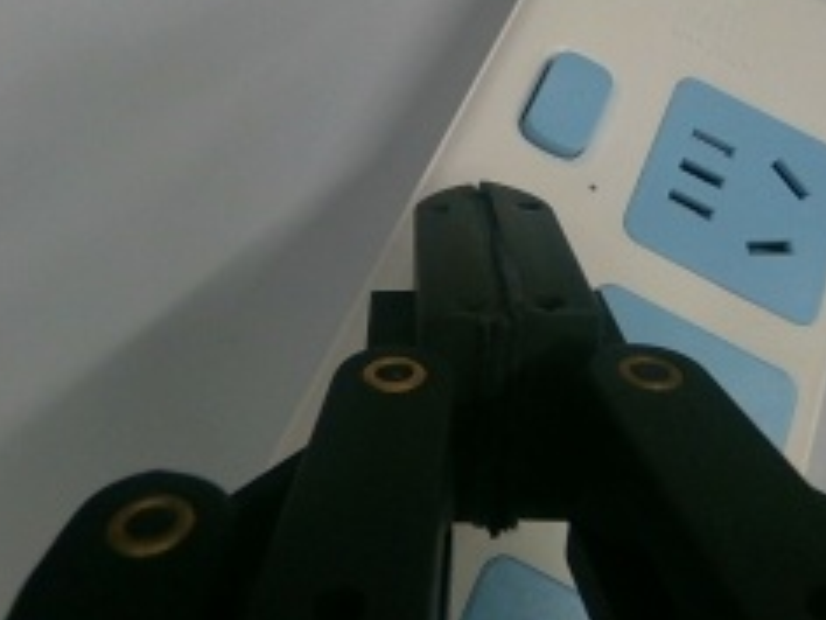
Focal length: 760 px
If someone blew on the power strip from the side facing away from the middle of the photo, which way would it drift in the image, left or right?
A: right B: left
B
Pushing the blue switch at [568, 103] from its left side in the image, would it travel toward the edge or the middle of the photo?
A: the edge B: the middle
A
